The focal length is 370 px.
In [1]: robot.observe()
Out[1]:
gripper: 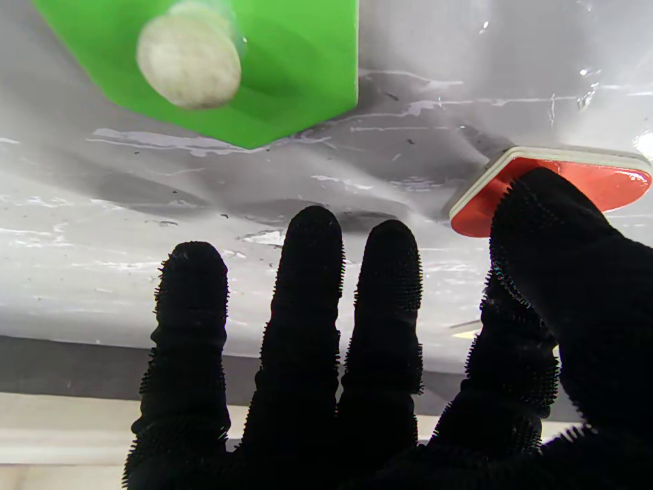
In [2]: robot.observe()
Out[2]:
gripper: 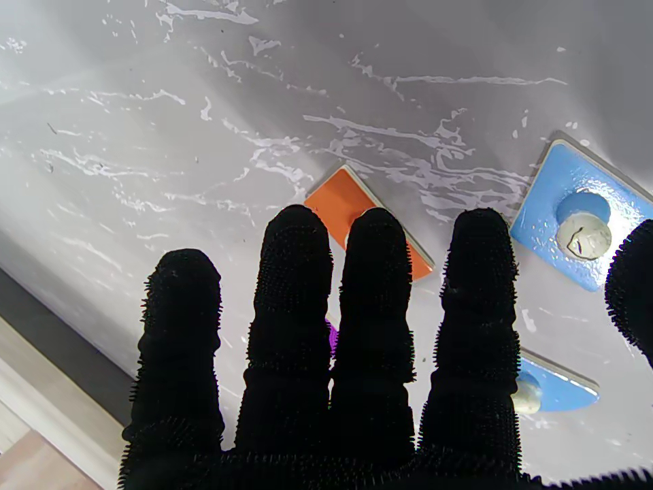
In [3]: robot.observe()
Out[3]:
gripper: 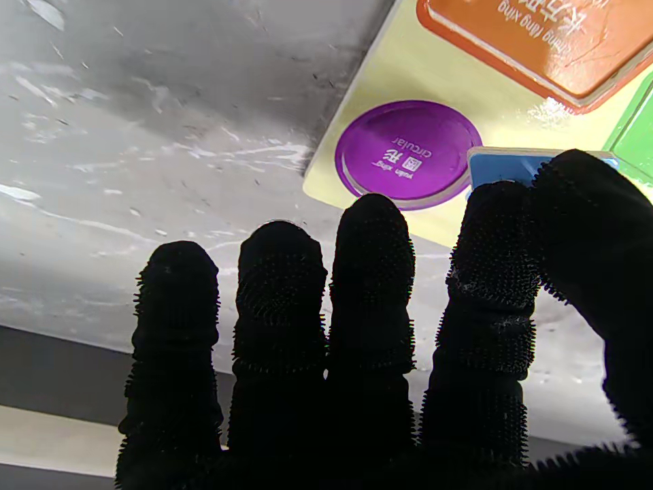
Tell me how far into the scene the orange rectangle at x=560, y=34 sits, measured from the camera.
About 8.7 cm.
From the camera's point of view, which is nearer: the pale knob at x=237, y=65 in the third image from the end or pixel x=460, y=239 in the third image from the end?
The pale knob at x=237, y=65 in the third image from the end.
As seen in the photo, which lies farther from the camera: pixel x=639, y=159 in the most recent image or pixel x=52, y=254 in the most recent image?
Pixel x=52, y=254 in the most recent image.
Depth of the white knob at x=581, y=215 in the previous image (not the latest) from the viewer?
About 9.9 cm.
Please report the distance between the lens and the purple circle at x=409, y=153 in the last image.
About 12.5 cm.
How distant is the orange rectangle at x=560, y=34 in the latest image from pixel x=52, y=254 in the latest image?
About 25.8 cm.
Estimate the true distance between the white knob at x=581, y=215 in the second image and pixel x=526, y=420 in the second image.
About 12.1 cm.
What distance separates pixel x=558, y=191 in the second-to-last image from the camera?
About 10.5 cm.
